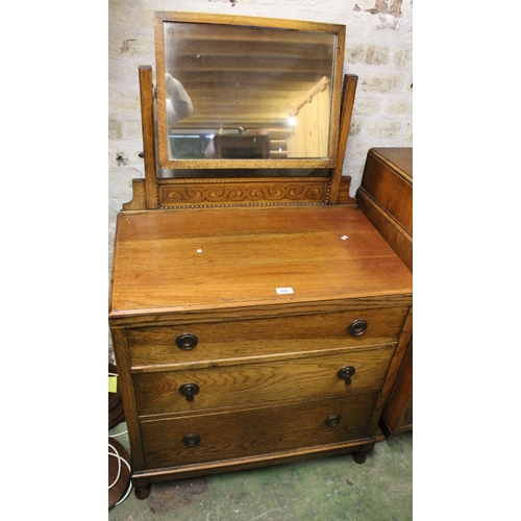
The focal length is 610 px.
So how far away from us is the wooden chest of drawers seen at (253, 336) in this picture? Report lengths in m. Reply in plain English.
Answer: Estimated at 1.73 m.
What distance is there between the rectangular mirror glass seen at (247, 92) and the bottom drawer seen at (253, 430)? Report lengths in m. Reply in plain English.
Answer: It comes to 1.06 m.
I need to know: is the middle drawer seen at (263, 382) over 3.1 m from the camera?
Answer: nope
